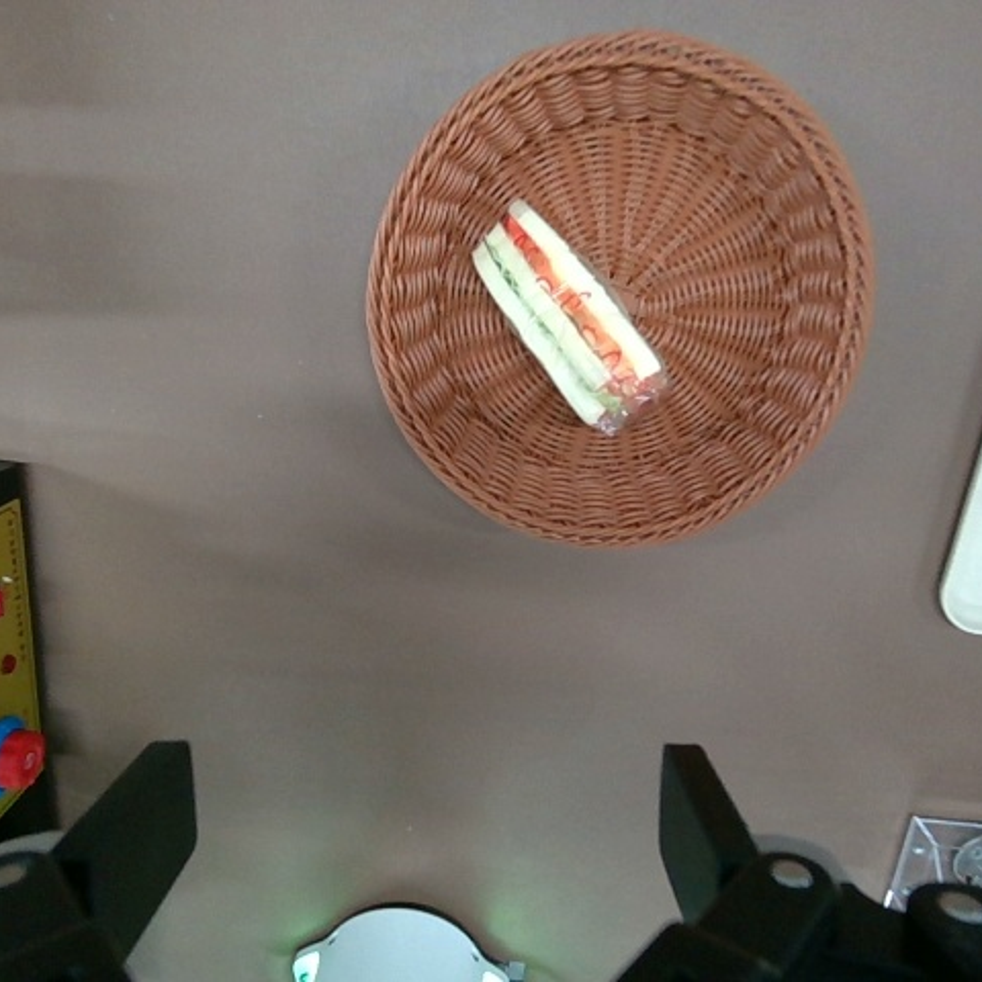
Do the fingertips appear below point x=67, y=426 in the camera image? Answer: Yes.
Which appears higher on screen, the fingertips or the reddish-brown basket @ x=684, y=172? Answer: The reddish-brown basket @ x=684, y=172 is higher in the photo.
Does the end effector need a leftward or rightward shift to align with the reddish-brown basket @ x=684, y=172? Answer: Pretty sure it's right.
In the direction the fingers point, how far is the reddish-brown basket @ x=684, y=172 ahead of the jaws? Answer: The reddish-brown basket @ x=684, y=172: 35.1 centimeters.
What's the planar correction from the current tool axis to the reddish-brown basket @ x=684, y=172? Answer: Move the gripper 13.0 centimeters right and 19.6 centimeters up.
